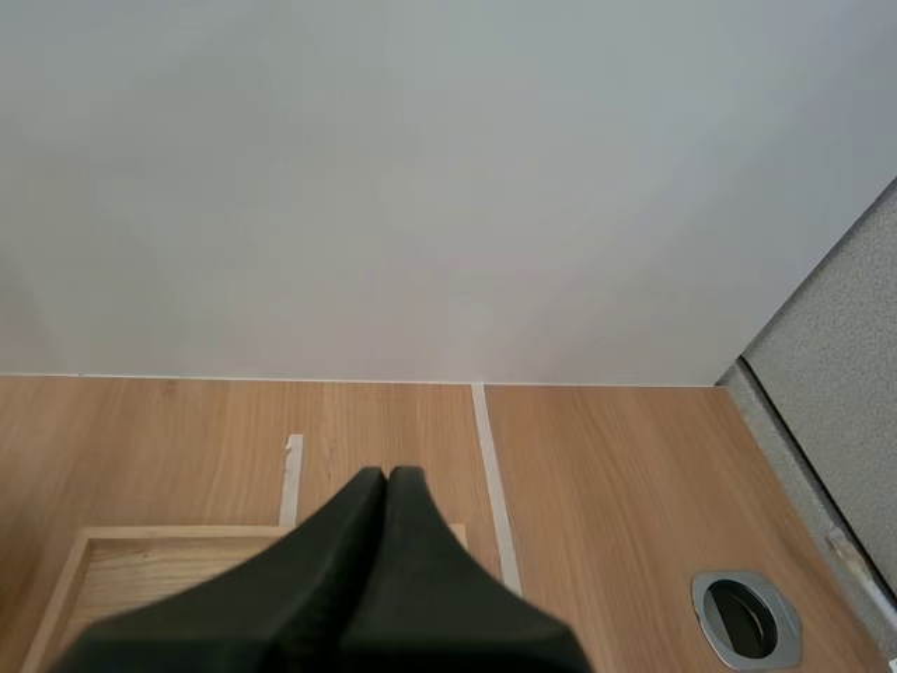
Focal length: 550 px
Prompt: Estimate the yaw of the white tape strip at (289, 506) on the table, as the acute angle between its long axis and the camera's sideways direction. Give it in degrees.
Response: 84

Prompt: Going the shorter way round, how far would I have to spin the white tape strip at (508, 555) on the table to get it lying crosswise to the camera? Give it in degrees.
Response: 84

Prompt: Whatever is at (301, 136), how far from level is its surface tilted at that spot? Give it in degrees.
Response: 86

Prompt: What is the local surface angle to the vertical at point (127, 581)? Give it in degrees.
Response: 90

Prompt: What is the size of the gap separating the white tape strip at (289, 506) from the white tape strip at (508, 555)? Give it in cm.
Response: 15.1

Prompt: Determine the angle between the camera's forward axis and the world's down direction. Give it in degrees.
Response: 46

